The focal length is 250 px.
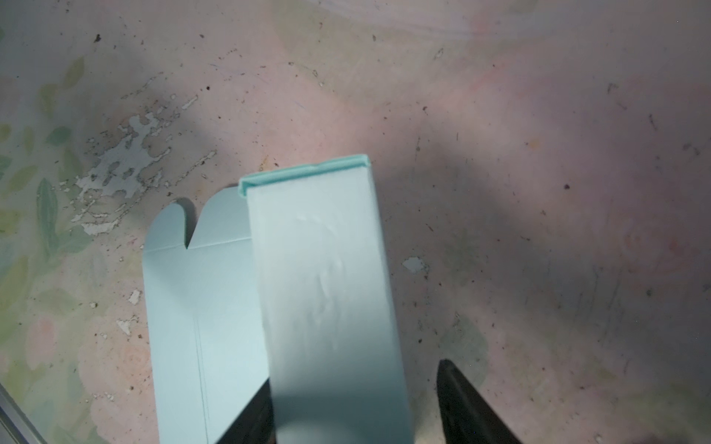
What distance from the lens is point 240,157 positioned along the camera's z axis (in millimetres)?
194

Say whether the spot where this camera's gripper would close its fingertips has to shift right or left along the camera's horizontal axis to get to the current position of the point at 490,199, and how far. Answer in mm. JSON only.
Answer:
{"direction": "right", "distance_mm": 86}

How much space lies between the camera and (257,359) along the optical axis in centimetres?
17.8

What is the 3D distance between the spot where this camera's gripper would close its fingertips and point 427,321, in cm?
8.8

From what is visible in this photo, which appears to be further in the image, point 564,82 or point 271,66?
point 271,66

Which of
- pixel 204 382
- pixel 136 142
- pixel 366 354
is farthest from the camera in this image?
pixel 136 142

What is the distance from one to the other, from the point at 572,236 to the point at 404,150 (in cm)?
11.8

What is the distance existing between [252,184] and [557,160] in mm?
182

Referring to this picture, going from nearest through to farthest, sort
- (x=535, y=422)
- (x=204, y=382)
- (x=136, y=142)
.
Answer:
(x=535, y=422) → (x=204, y=382) → (x=136, y=142)

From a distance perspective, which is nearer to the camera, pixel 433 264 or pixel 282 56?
pixel 433 264

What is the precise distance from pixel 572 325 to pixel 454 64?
176 mm

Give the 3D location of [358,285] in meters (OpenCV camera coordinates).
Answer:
(-0.001, 0.015, 0.072)

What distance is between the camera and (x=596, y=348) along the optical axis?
0.153 m

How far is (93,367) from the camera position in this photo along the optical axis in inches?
8.20

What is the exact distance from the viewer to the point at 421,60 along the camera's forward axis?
0.175 m

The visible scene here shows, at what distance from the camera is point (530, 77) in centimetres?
16.4

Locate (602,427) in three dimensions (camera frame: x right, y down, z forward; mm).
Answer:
(147, 111, 152)

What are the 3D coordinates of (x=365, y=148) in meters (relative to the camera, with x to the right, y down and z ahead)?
(0.003, -0.056, 0.179)

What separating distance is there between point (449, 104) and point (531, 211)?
0.085 m

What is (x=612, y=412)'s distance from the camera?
0.151m

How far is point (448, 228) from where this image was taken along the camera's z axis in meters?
0.169

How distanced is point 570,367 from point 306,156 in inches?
8.53

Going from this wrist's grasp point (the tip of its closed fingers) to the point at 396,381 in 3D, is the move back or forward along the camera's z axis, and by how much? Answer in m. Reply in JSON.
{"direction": "back", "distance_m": 0.024}

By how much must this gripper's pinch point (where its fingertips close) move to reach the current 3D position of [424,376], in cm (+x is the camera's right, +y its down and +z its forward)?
(4.3, 4.0, 7.4)

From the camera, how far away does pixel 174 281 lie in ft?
0.645
